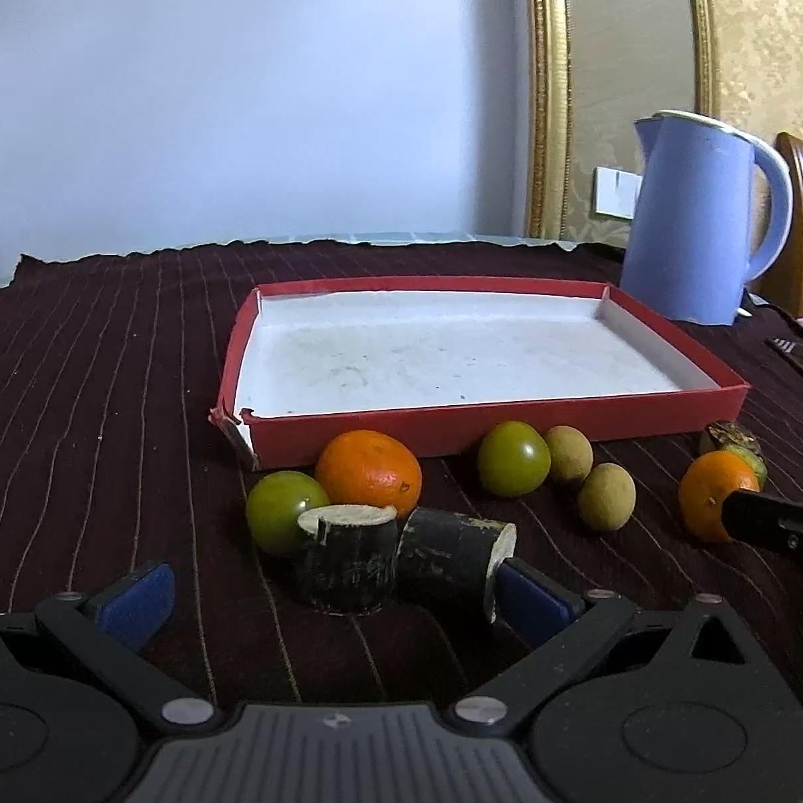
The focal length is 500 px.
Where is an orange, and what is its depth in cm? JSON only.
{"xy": [368, 468], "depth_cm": 19.3}
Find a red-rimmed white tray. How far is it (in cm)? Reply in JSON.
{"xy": [427, 362], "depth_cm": 32.5}
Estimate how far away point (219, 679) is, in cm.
14.2
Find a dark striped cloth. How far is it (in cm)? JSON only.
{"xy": [53, 453], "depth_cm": 24.7}
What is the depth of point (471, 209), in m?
0.879
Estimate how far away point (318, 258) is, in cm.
55.9
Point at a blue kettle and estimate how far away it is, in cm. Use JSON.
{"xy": [687, 263], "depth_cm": 39.4}
